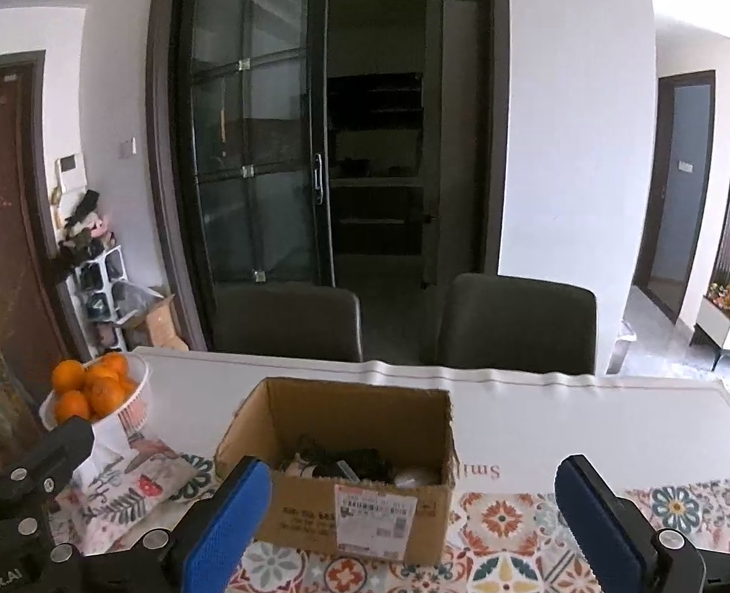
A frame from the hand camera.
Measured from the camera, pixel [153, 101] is 144 cm away.
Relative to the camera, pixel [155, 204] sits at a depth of 166 cm.
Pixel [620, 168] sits 119 cm from the camera.
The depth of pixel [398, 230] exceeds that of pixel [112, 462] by 303 cm.
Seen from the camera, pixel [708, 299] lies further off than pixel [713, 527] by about 155 cm.
